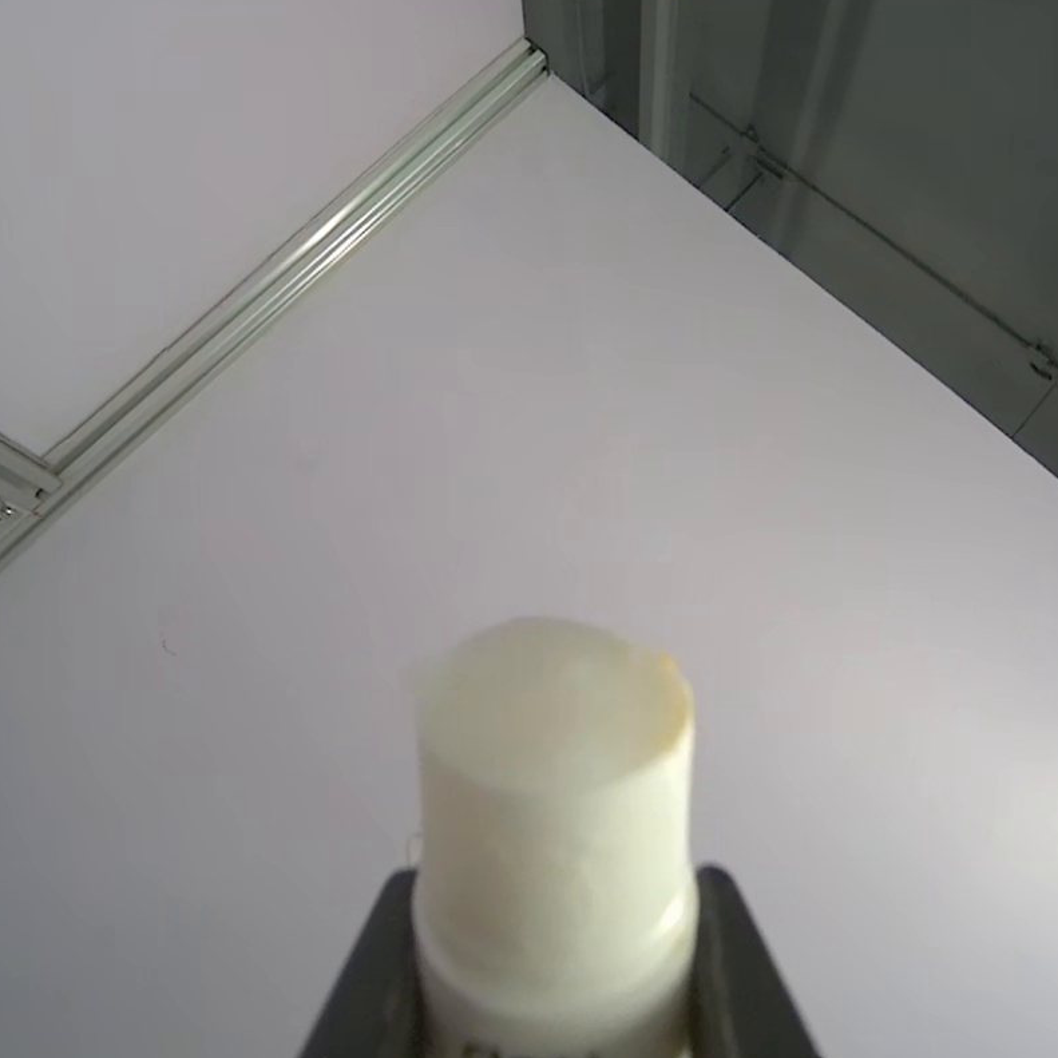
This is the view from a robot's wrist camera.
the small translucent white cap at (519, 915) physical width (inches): 0.8
